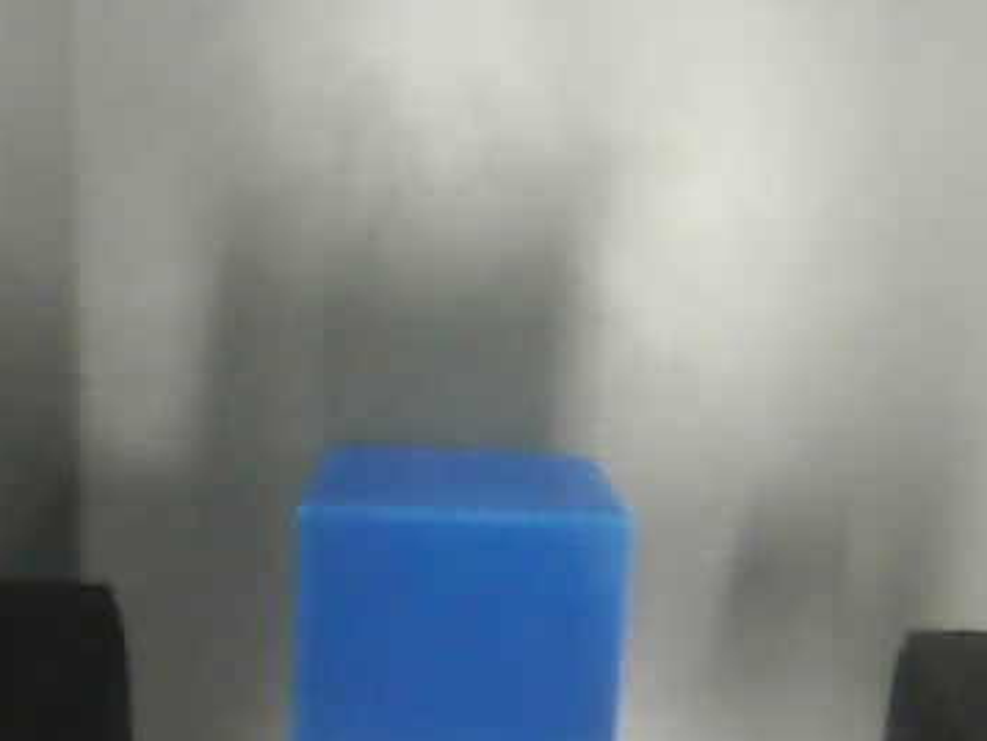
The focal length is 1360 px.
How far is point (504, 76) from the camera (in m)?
0.163
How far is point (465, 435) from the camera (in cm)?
16.9
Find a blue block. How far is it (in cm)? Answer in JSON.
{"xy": [463, 642], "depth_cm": 13.6}
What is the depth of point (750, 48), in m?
0.165
